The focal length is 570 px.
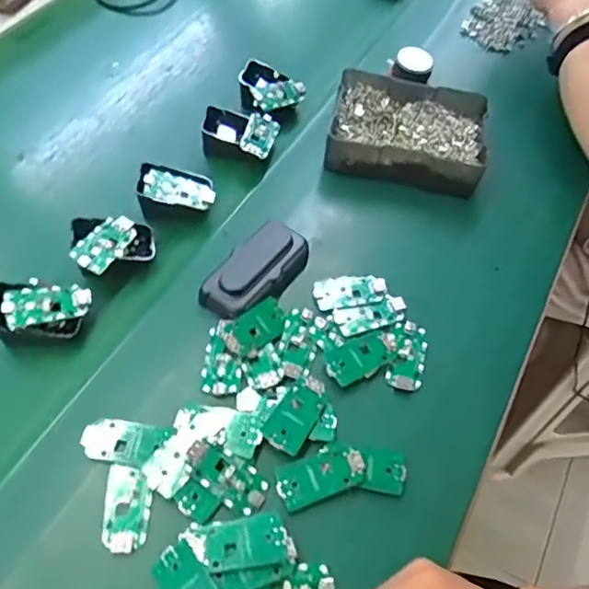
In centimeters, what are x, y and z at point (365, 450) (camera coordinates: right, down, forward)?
(5.4, 11.7, 43.1)

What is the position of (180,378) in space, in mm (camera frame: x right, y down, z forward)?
(-92, 68, 463)

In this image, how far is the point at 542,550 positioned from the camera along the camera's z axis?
106.3 centimetres

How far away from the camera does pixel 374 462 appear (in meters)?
0.425

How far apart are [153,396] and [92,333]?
3.27 inches

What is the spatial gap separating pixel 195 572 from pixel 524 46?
735 mm

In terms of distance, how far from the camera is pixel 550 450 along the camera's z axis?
1065mm

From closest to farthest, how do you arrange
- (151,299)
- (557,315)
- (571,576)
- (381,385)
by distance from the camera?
(381,385) → (151,299) → (557,315) → (571,576)

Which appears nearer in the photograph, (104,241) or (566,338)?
(104,241)

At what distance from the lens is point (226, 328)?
0.465 m

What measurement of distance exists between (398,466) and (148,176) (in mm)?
339

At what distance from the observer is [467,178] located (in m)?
0.569

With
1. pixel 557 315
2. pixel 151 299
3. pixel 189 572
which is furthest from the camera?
pixel 557 315

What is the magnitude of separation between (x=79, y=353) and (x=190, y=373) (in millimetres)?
98

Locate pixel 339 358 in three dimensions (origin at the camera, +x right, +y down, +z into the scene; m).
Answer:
(0.036, 0.052, 0.467)

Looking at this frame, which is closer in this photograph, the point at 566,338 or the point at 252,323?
the point at 252,323

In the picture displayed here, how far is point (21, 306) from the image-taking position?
17.70 inches

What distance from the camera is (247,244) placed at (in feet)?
1.672

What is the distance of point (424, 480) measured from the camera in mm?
427

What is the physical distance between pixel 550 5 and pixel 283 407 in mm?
566

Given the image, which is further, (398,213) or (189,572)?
(398,213)

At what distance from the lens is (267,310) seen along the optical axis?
487 millimetres

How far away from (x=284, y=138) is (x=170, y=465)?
37.7 centimetres
